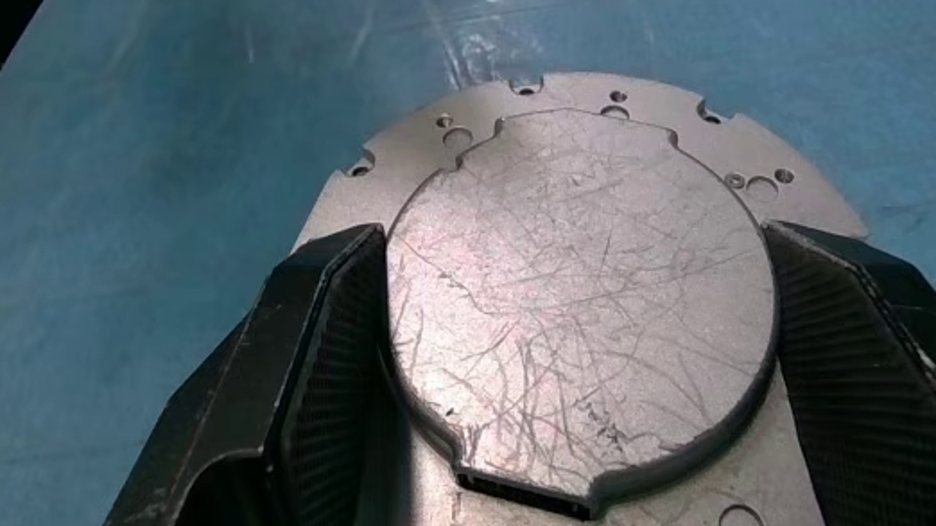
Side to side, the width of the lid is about 53 mm.
